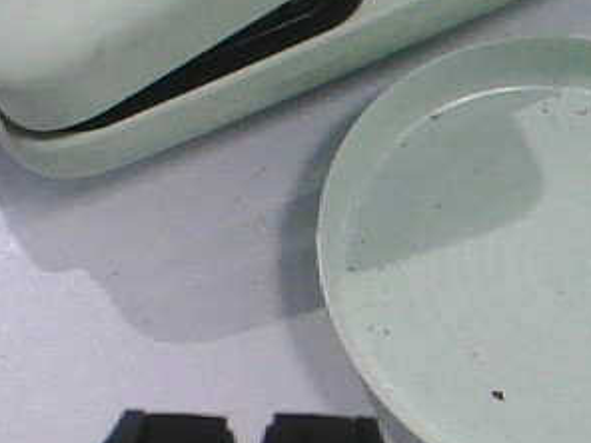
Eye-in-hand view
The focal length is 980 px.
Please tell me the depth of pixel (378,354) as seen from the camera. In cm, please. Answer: About 35 cm.
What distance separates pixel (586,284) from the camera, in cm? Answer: About 37 cm.
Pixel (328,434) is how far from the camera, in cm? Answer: About 11 cm.
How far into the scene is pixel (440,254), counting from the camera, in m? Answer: About 0.37 m.
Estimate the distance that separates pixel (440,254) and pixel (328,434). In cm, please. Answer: About 27 cm.
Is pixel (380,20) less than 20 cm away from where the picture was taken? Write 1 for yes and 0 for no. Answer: 0
